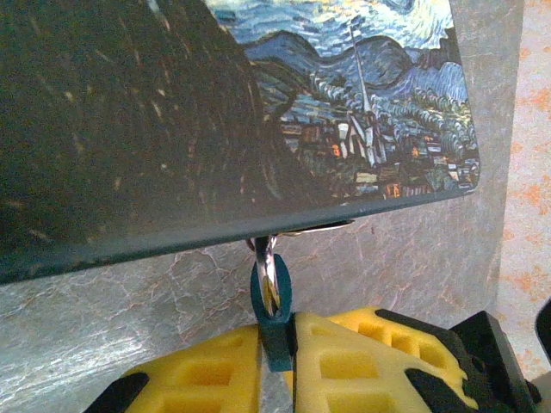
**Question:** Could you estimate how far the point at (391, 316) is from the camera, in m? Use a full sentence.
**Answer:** From the viewpoint of this photo, the point at (391, 316) is 0.144 m away.

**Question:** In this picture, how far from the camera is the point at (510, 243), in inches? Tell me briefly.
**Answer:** The point at (510, 243) sits 21.5 in from the camera.

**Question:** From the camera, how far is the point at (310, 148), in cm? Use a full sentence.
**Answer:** The point at (310, 148) appears at a camera distance of 7.5 cm.

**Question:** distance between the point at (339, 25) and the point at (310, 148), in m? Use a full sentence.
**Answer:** The actual distance between the point at (339, 25) and the point at (310, 148) is close to 0.036 m.

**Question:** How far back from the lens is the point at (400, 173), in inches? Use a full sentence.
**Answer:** The distance from the camera to the point at (400, 173) is 3.6 in.

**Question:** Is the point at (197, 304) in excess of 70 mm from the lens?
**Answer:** Yes

